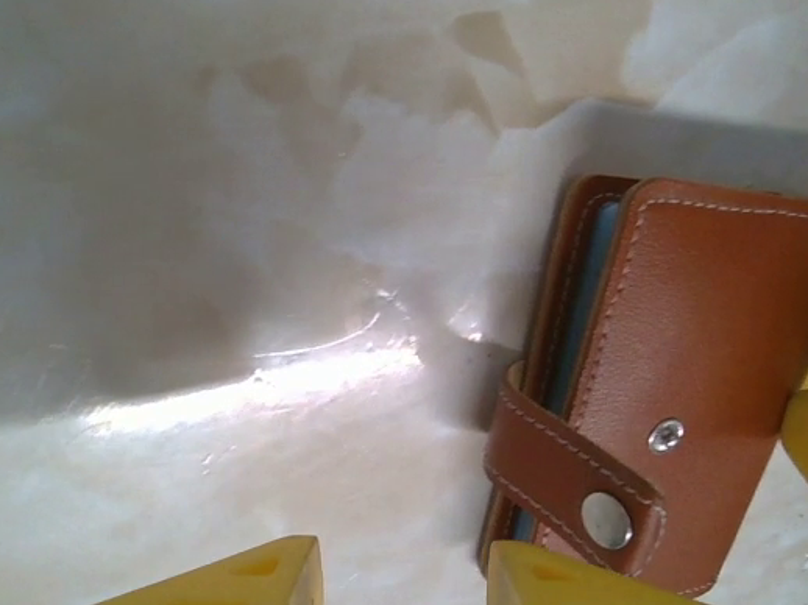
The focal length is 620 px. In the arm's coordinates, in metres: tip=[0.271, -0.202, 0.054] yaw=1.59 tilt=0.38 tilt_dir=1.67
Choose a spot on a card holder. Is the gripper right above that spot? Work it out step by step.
Card holder: at (638, 413)
Spot straight below the gripper: (333, 432)
Offset right in the picture ≈ 0.059 m
Offset up in the picture ≈ 0.005 m
Picture right, in the arm's axes = (cos(yaw), sin(yaw)) = (cos(1.59), sin(1.59)) = (-0.019, 1.000)
Picture up, in the arm's axes = (-sin(yaw), cos(yaw)) = (-1.000, -0.019)
Move = offset right × picture right + offset up × picture up = 0.059 × (-0.019, 1.000) + 0.005 × (-1.000, -0.019) = (-0.006, 0.059) m
Goal = tip + move = (0.271, -0.202) + (-0.006, 0.059) = (0.265, -0.143) m
Distance to move = √((-0.006)² + 0.059²) = 0.059 m
Lined up (within 0.02 m)? 0.059 ≥ 0.02, so no
